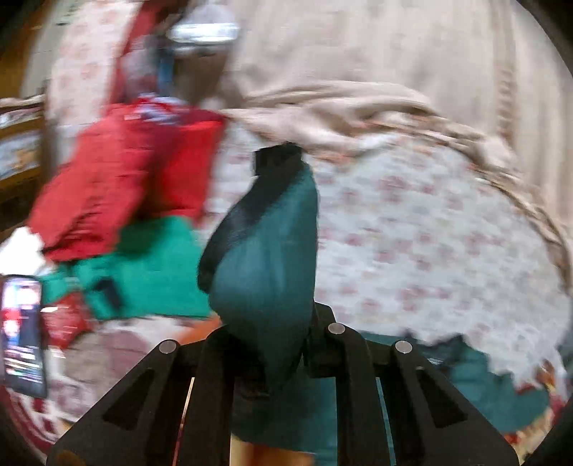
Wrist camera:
Prompt: Find the distance between the spot at pixel (x=116, y=323) and the camera.
Response: 0.220m, roughly.

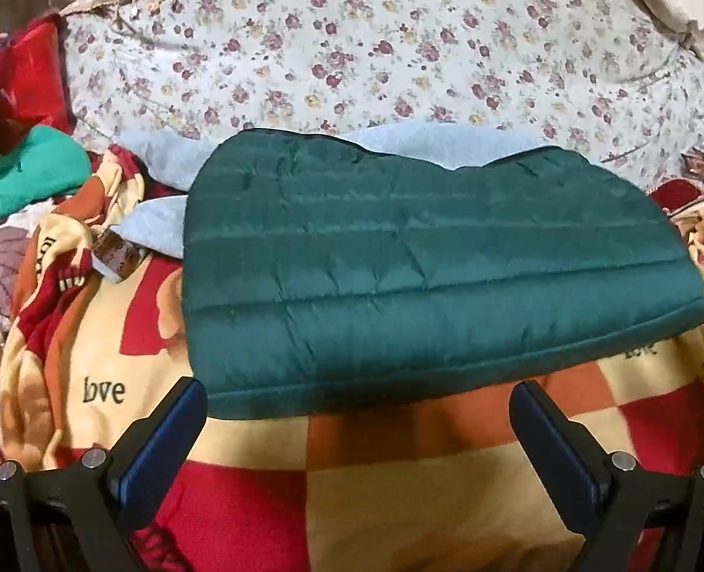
Prompt: Find the distance between the spot at pixel (x=470, y=51) and the camera.
Response: 0.499m, roughly.

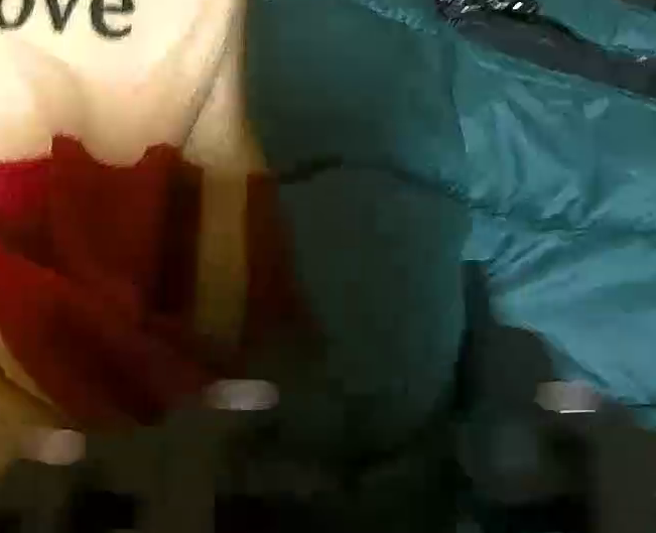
Prompt: Find the distance between the spot at pixel (x=365, y=20) and the camera.
Response: 0.128m, roughly.

